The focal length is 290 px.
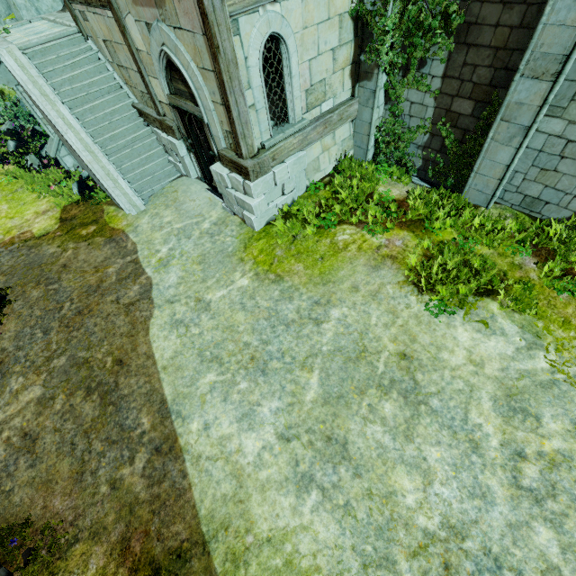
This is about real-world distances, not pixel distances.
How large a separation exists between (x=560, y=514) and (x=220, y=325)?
622cm

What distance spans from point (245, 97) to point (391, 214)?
169 inches

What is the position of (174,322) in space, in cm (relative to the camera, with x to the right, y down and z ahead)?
(-266, 81, 672)

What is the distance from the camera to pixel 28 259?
8.74 m

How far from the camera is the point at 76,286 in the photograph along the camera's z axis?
7.81 metres

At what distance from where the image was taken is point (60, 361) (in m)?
6.48

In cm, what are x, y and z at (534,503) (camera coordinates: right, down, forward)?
(343, 300, 401)

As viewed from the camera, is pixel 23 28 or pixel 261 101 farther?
pixel 23 28

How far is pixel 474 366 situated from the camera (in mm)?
5109

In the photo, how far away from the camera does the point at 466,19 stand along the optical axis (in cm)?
591

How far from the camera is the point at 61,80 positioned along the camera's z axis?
366 inches

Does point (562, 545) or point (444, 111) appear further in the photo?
point (444, 111)

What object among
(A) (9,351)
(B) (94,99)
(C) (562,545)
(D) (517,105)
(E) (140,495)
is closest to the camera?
(C) (562,545)

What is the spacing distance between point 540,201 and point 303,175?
5700mm

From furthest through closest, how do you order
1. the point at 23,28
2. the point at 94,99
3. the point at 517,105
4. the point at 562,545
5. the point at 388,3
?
the point at 23,28 > the point at 94,99 > the point at 388,3 > the point at 517,105 > the point at 562,545

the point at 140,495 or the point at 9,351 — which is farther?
the point at 9,351

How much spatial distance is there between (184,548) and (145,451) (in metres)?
1.69

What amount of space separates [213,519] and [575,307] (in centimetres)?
733

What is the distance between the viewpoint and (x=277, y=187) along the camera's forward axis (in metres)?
7.66

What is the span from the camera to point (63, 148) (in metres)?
11.0

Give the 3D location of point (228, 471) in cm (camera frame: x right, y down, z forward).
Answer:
(-101, 308, 485)

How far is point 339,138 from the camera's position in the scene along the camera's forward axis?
8.55m

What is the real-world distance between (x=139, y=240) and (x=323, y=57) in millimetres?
6903
